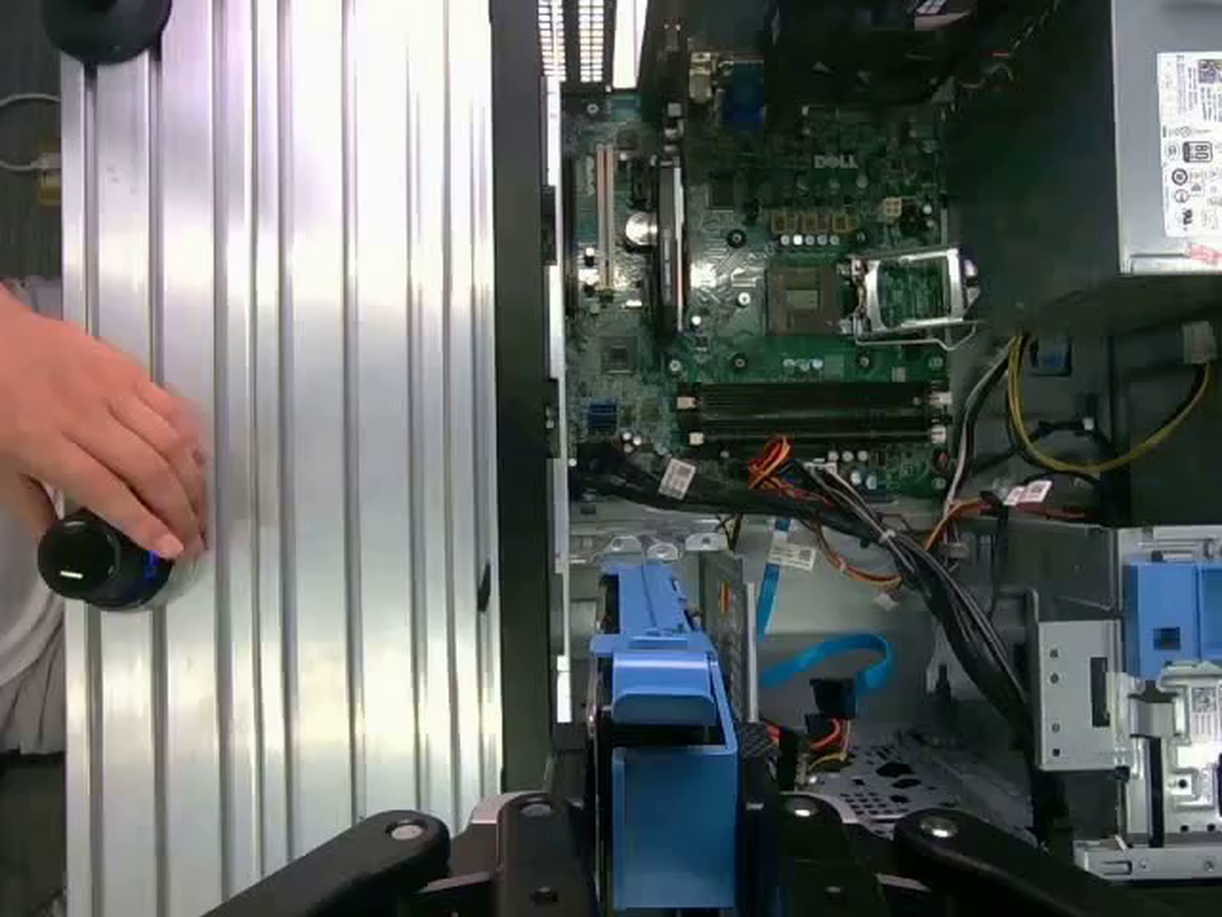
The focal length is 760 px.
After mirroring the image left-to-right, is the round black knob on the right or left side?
right
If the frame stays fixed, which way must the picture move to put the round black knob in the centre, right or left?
right
